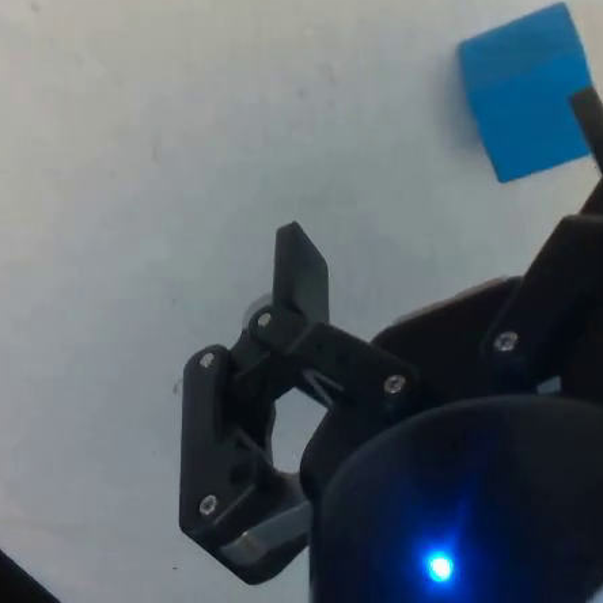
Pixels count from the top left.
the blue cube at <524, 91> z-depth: 34 centimetres
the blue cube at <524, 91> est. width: 5 centimetres
